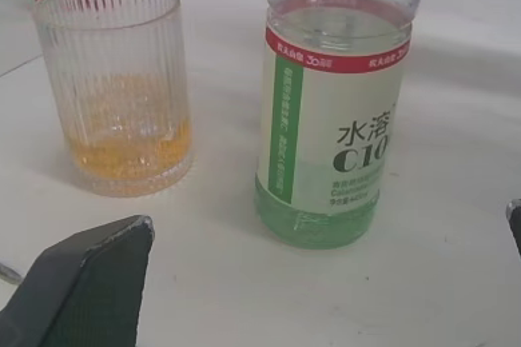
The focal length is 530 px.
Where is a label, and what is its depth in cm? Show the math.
Pixel: (329, 104)
Endpoints: (263, 117), (390, 131)
Size in the image = √((390 − 263)² + (131 − 117)²) = 128 px
Actual size ≈ 5.3 cm
Distance from the camera = focal length × actual size / size in the image = 530 × 5.3 / 128 = 21.9 cm
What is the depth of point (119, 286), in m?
0.08
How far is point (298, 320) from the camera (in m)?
0.22
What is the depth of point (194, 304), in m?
0.23
